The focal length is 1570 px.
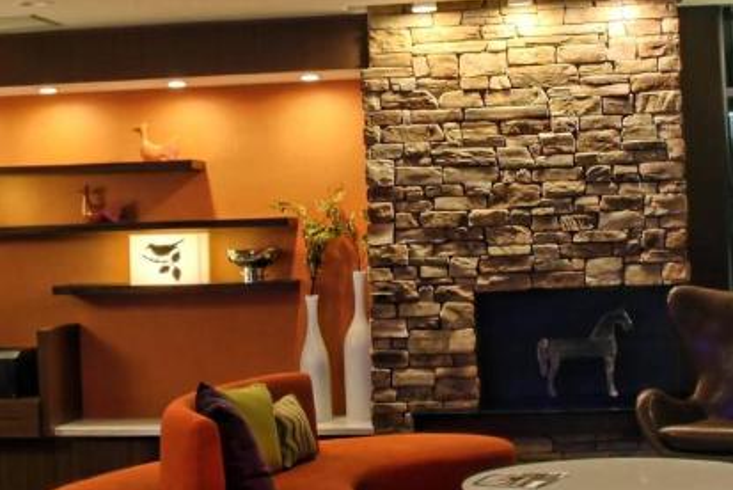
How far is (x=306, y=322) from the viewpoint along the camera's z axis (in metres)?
8.91

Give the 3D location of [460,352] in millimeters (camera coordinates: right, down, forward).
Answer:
(509, 581, 8613)

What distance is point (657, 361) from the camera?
8.88m

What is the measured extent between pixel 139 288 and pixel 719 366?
3251 mm

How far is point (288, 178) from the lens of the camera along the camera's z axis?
357 inches

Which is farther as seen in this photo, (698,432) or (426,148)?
(426,148)

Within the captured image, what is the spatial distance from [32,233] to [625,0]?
142 inches

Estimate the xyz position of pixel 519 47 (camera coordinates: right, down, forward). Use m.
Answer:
(0.83, -1.08, 8.55)

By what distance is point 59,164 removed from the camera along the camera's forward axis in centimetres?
927

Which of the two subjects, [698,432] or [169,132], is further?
[169,132]

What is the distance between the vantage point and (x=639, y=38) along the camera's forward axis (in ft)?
27.9

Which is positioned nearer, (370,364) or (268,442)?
(268,442)

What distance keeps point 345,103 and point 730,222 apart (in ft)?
7.44

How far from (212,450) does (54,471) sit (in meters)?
3.64

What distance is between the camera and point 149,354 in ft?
30.0

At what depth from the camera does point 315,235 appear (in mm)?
8786

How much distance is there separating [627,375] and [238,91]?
2749 millimetres

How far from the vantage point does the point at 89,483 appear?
20.3ft

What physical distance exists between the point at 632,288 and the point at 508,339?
758 millimetres

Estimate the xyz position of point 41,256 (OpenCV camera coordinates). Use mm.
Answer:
(-1924, 68, 9250)

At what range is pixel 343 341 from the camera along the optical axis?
896cm
